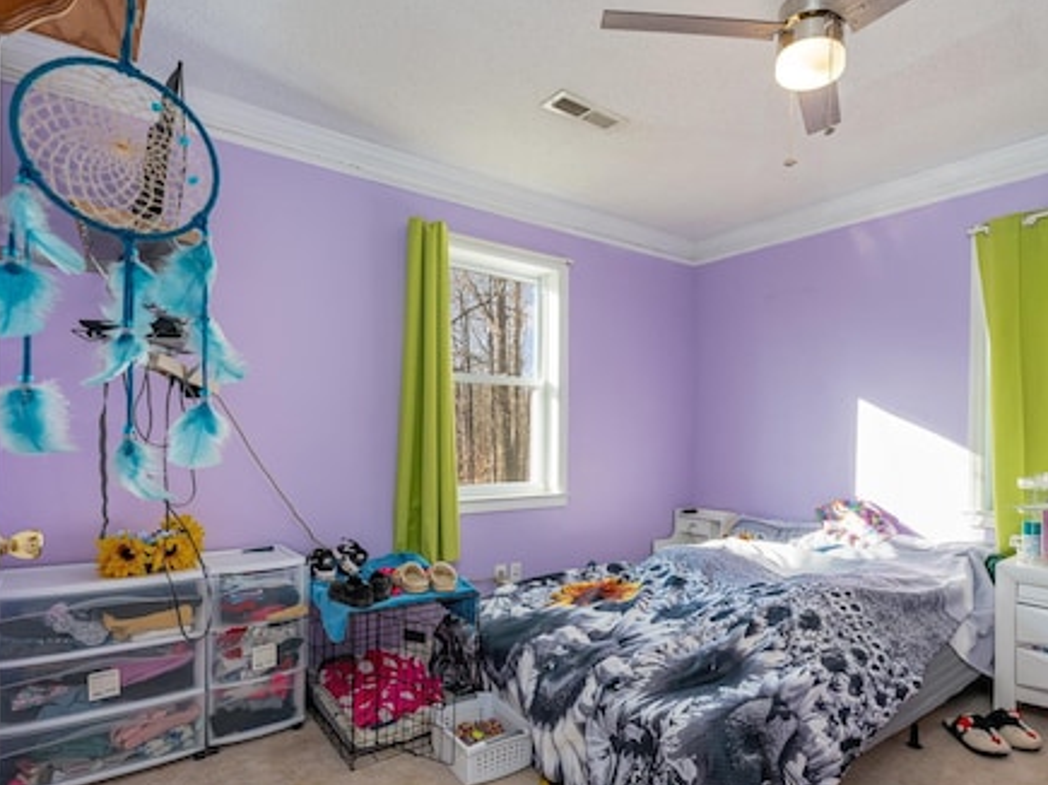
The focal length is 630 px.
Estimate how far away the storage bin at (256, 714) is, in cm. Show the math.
Edges: (206, 718), (305, 698)
True size ≈ 39.1 cm
Size in pixels = sqrt((305 - 206)^2 + (718 - 698)^2) = 101 px
Depth = focal length * true size / size in pixels = 630 * 39.1 / 101 = 243.9 cm
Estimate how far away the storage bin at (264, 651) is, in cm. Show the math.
Edges: (209, 657), (306, 646)
True size ≈ 37.3 cm
Size in pixels = sqrt((306 - 209)^2 + (657 - 646)^2) = 98 px
Depth = focal length * true size / size in pixels = 630 * 37.3 / 98 = 239.8 cm
